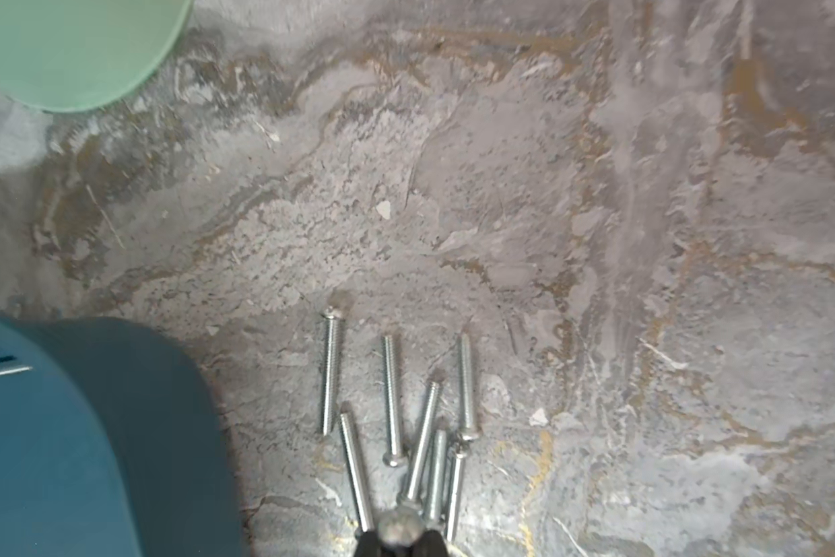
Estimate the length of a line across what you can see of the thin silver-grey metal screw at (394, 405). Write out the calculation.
Actual size ≈ 4.5 cm
Endpoints: (393, 336), (395, 466)
Apparent size = sqrt((395 - 393)^2 + (466 - 336)^2) = 130 px
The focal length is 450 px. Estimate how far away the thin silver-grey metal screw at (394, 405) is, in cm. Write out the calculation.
Distance from the camera = focal length * actual size / apparent size = 450 * 4.5 / 130 = 15.6 cm
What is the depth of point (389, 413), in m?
0.163
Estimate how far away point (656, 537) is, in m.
0.156
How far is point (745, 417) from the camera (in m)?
0.150
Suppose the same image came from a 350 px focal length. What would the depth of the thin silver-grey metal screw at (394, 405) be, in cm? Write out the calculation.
Distance from the camera = focal length * actual size / apparent size = 350 * 4.5 / 130 = 12.1 cm
